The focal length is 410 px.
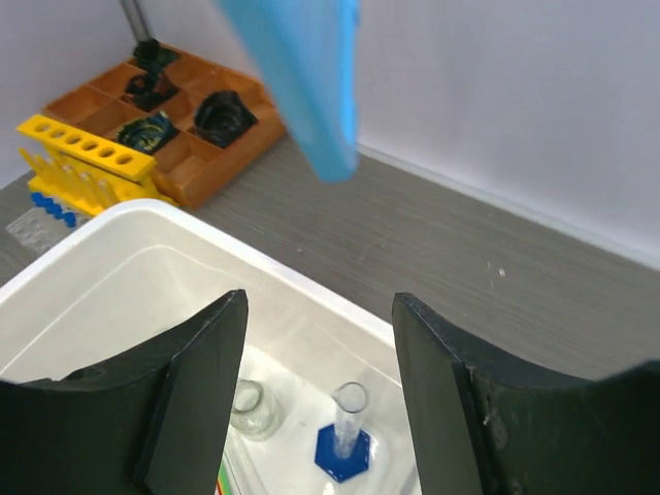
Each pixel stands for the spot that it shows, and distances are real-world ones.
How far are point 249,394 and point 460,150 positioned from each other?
0.444 meters

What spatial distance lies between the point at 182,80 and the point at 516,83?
57.6 cm

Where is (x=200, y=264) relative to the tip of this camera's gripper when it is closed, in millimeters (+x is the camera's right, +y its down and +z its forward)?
(-112, -6, 225)

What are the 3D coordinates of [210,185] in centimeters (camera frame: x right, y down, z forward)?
(-16.8, -9.9, 59.7)

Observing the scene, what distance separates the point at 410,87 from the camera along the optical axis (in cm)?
55.8

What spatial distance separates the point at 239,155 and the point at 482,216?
0.368 meters

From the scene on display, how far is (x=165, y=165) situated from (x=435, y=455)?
0.620 metres

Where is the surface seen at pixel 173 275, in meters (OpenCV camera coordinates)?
(-0.155, 0.024, 0.415)

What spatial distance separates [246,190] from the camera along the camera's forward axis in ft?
2.010

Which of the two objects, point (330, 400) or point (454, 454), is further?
point (330, 400)

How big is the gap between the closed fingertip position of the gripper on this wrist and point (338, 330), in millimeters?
159

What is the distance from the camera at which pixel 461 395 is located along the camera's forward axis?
75 millimetres

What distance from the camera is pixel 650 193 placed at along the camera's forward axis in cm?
48.1

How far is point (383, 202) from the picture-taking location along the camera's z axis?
588 millimetres

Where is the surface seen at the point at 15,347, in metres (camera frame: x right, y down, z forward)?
(-0.247, 0.076, 0.321)

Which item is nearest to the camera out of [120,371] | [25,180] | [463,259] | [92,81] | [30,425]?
[30,425]

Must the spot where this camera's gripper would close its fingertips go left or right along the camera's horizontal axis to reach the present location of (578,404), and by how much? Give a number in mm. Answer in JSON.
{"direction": "right", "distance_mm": 31}

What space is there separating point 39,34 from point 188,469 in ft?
2.625

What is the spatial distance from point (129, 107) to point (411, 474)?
2.207 feet

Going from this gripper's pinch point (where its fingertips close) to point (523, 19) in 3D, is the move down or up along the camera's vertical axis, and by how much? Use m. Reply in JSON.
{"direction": "up", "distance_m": 0.268}

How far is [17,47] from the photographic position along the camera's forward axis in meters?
0.621

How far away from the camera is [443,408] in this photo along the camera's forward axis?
86 millimetres

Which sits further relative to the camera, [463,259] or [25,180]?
[25,180]

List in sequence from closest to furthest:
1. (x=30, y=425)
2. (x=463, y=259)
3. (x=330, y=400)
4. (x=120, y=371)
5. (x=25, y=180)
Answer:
(x=30, y=425)
(x=120, y=371)
(x=330, y=400)
(x=463, y=259)
(x=25, y=180)

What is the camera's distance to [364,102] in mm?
620

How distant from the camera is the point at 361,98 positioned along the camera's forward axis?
2.022 ft

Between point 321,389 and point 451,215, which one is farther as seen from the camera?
point 451,215
